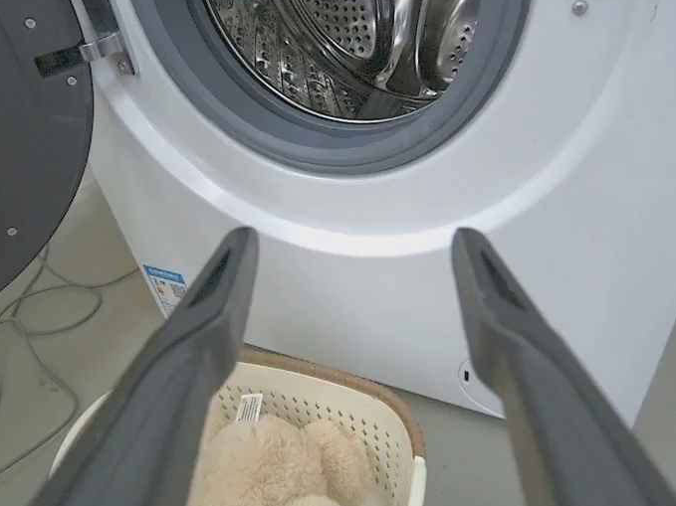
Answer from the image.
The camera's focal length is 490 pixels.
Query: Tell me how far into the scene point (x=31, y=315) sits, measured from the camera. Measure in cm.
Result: 84.1 cm
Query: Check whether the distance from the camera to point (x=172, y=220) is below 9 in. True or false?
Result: false
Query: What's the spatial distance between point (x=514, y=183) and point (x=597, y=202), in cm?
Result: 6.1 cm
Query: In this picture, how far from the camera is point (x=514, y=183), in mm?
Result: 374 mm
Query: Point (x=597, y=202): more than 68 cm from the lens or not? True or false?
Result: false
